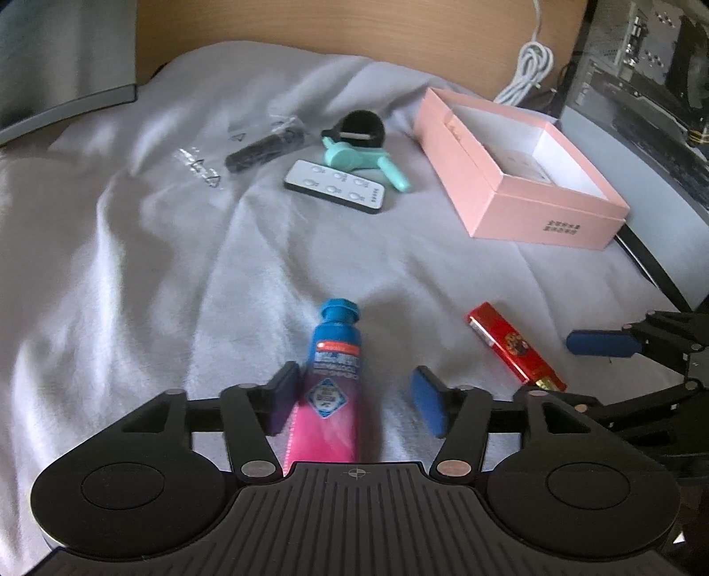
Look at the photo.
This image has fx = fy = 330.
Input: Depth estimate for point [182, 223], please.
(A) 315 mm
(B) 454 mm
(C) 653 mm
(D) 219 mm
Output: (D) 219 mm
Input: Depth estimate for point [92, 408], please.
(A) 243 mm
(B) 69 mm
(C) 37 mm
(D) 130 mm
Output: (D) 130 mm
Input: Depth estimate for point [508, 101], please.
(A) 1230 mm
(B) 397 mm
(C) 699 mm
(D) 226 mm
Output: (B) 397 mm
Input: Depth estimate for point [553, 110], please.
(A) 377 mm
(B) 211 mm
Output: (A) 377 mm
